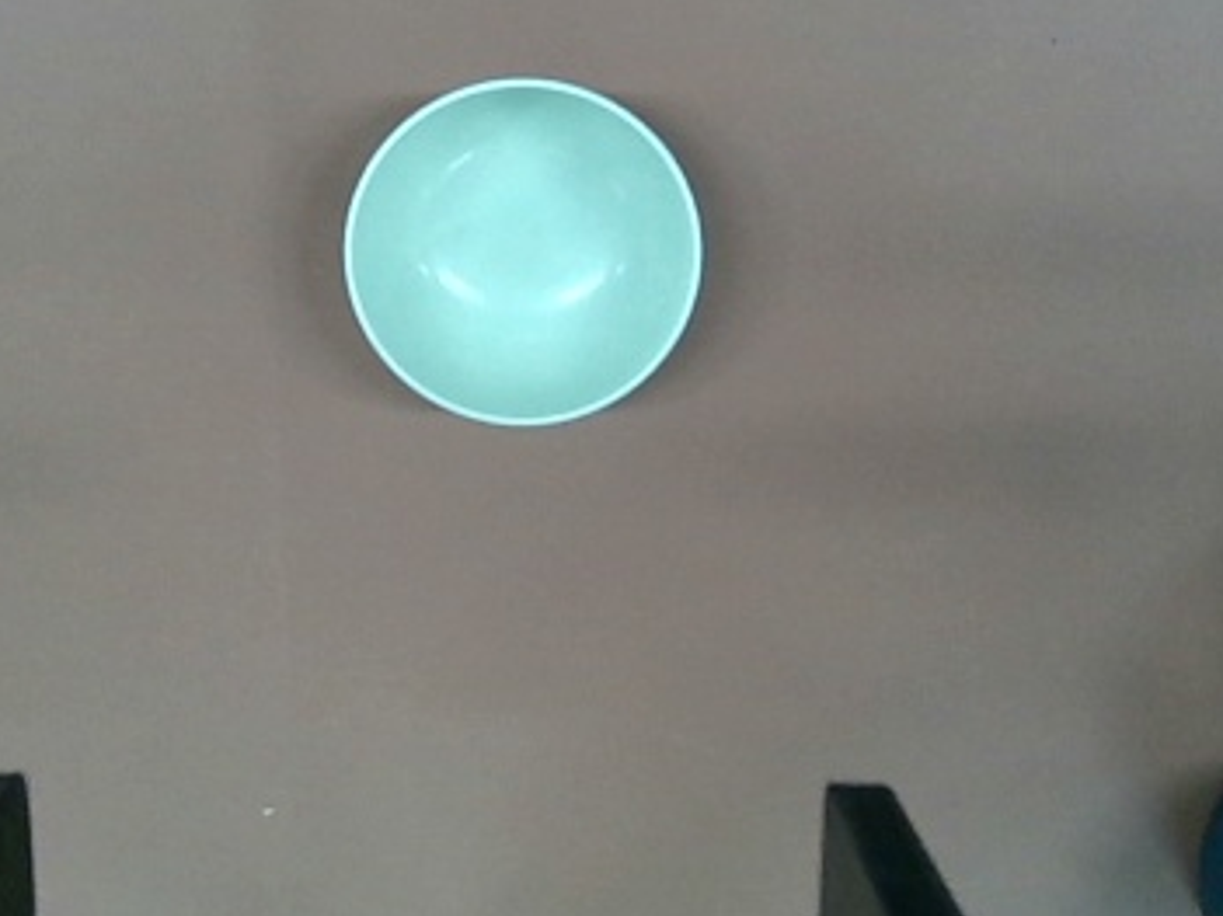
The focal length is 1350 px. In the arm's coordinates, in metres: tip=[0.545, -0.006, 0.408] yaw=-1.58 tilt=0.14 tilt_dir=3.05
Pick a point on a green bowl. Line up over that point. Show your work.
Green bowl: at (524, 249)
Going straight down, the gripper lands at: (502, 211)
Gap right in the image ≈ 0.009 m
Gap up in the image ≈ -0.017 m
Image right, in the arm's axes = (cos(yaw), sin(yaw)) = (cos(-1.58), sin(-1.58)) = (-0.009, -1.000)
Image up, in the arm's axes = (-sin(yaw), cos(yaw)) = (1.000, -0.009)
Move = gap right × image right + gap up × image up = 0.009 × (-0.009, -1.000) + (-0.017) × (1.000, -0.009) = (-0.017, -0.009) m
New position = tip + move = (0.545, -0.006) + (-0.017, -0.009) = (0.528, -0.015) m
Distance to move = √((-0.017)² + (-0.009)²) = 0.019 m
Lined up already (within 0.02 m)? 0.019 < 0.02, so yes
